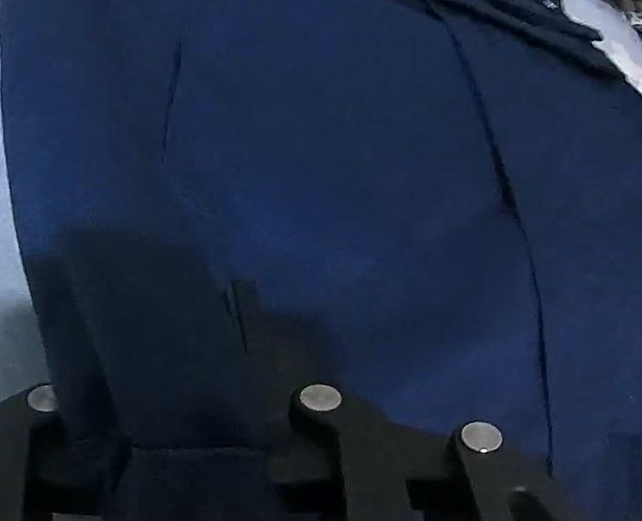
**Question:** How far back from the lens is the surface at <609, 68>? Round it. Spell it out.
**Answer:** forty-five centimetres

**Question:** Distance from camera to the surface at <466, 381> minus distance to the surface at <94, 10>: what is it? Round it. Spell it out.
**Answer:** three centimetres

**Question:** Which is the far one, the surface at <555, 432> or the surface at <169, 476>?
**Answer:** the surface at <555, 432>

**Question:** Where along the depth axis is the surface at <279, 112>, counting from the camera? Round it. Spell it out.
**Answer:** nineteen centimetres

